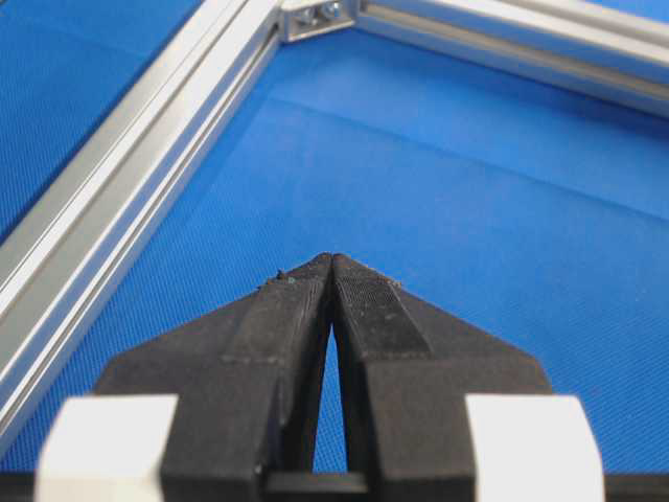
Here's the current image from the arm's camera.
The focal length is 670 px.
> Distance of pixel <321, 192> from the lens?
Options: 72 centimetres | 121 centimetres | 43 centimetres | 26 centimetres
26 centimetres
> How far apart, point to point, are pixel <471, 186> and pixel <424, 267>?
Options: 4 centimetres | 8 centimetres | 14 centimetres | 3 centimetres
4 centimetres
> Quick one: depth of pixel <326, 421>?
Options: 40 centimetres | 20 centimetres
20 centimetres
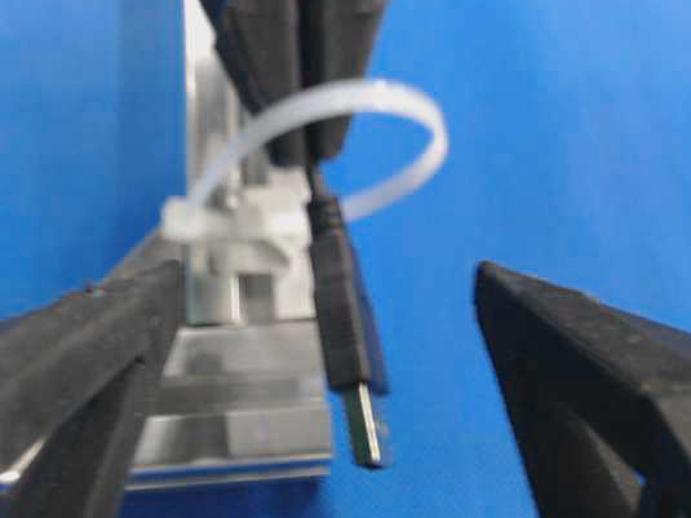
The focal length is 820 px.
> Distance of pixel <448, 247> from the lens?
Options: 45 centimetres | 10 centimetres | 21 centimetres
21 centimetres
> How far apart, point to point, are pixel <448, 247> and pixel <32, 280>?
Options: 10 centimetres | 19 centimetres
10 centimetres
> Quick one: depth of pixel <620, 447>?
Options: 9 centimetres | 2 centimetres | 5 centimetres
9 centimetres
